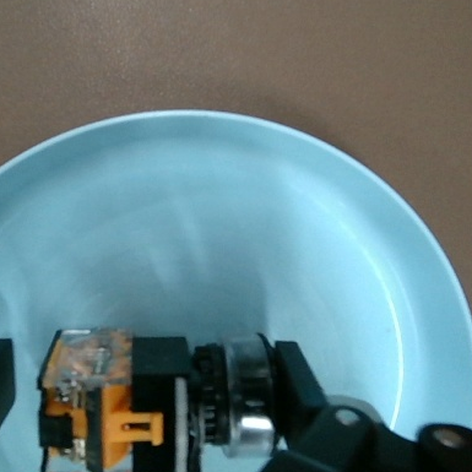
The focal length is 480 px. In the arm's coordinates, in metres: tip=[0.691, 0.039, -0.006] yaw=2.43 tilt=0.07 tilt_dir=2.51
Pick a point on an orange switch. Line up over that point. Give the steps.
Orange switch: pixel (133, 406)
Where the gripper would land: (143, 370)
Gap right in the picture ≈ -0.003 m
Gap up in the picture ≈ 0.005 m, ignoring height (the point only appears below the landing spot because of the viewpoint)
Picture right, in the arm's axes = (cos(yaw), sin(yaw)) = (cos(2.43), sin(2.43)) = (-0.757, 0.653)
Picture up, in the arm's axes = (-sin(yaw), cos(yaw)) = (-0.653, -0.757)
Move = gap right * picture right + gap up * picture up = -0.003 * (-0.757, 0.653) + 0.005 * (-0.653, -0.757) = (-0.001, -0.006) m
Target = tip + move = (0.691, 0.039) + (-0.001, -0.006) = (0.690, 0.033) m
Length of the move = sqrt((-0.001)^2 + (-0.006)^2) = 0.006 m
Lined up to begin with (within 0.02 m)? 0.006 < 0.02, so yes
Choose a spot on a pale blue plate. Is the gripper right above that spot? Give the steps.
Pale blue plate: pixel (169, 210)
Where the gripper would land: (143, 370)
Gap right in the picture ≈ 0.010 m
Gap up in the picture ≈ 0.056 m
Picture right, in the arm's axes = (cos(yaw), sin(yaw)) = (cos(2.43), sin(2.43)) = (-0.757, 0.653)
Picture up, in the arm's axes = (-sin(yaw), cos(yaw)) = (-0.653, -0.757)
Move = gap right * picture right + gap up * picture up = 0.010 * (-0.757, 0.653) + 0.056 * (-0.653, -0.757) = (-0.044, -0.036) m
Target = tip + move = (0.691, 0.039) + (-0.044, -0.036) = (0.647, 0.003) m
Length of the move = sqrt((-0.044)^2 + (-0.036)^2) = 0.057 m
Lined up (within 0.02 m)? 0.057 >= 0.02, so no
